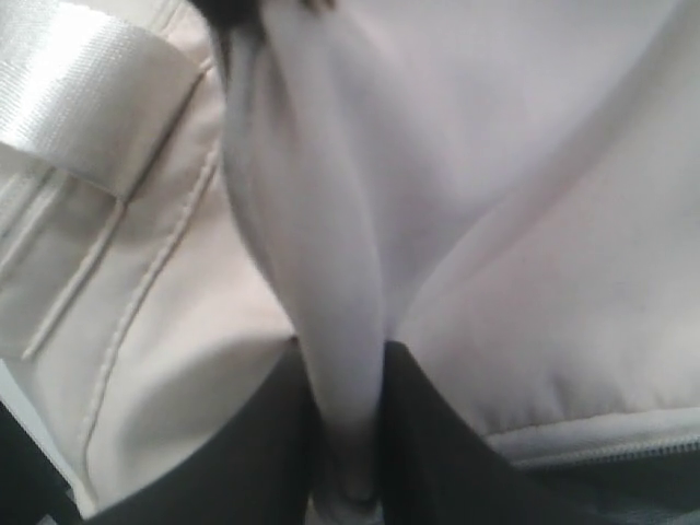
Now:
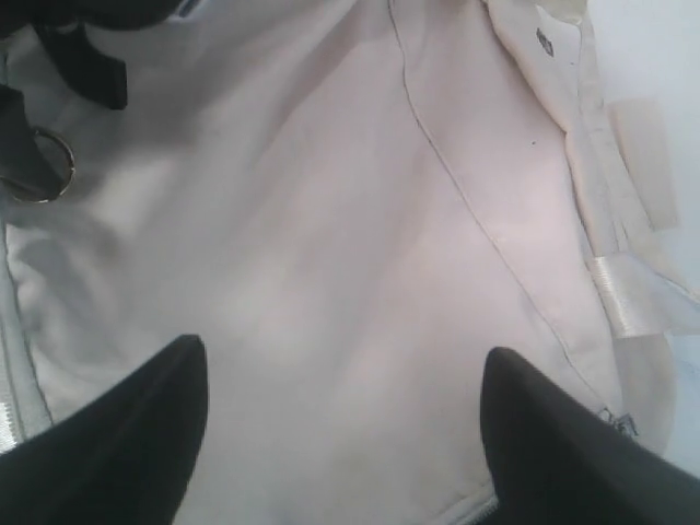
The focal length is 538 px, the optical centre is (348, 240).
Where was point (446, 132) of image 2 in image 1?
out of view
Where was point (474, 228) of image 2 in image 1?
out of view
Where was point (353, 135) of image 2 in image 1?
out of view
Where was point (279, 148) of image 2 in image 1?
out of view
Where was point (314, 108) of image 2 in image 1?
out of view
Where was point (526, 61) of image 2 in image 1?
out of view
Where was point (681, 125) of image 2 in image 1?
out of view
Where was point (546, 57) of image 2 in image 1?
out of view
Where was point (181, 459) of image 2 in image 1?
on the gripper
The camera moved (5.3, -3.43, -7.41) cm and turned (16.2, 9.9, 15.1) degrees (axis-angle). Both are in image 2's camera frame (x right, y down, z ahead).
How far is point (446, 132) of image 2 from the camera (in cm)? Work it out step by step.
Same point in image 1: out of view, so can't triangulate
Estimated depth: about 30.1 cm
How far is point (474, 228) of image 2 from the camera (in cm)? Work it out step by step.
Same point in image 1: out of view, so can't triangulate
Estimated depth: about 28.4 cm
